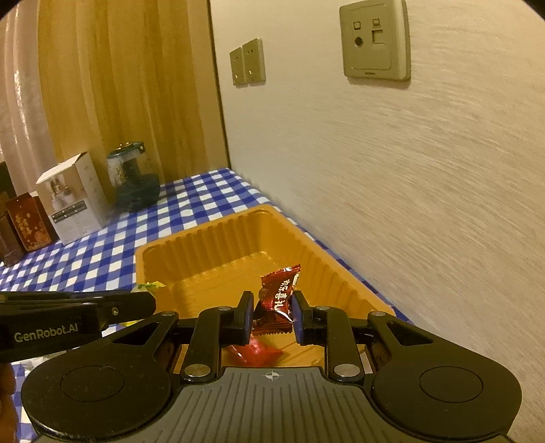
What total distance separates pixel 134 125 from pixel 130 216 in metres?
0.250

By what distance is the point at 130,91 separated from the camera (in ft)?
1.714

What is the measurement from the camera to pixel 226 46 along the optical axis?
494 millimetres

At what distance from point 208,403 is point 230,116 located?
0.686 meters

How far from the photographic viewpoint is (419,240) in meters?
0.221

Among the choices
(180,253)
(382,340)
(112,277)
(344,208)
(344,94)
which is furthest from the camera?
(112,277)

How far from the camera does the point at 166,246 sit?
339 mm

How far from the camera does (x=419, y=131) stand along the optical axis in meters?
0.181

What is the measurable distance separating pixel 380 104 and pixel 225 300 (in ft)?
0.956

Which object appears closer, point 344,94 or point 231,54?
point 344,94

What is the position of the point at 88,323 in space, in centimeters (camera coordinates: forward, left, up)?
(8.6, 8.1, -3.9)

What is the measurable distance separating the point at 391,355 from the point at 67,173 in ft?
2.102

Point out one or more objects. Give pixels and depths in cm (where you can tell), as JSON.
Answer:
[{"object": "red wrapper", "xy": [255, 353], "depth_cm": 22.6}, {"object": "brown printed box", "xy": [29, 227]}]

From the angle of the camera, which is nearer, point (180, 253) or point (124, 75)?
point (180, 253)

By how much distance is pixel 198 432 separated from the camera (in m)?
0.037

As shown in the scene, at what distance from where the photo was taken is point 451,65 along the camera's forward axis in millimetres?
123

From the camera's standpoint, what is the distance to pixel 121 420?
0.114ft

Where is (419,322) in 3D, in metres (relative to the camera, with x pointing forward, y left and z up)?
(0.243, -0.169, -0.099)
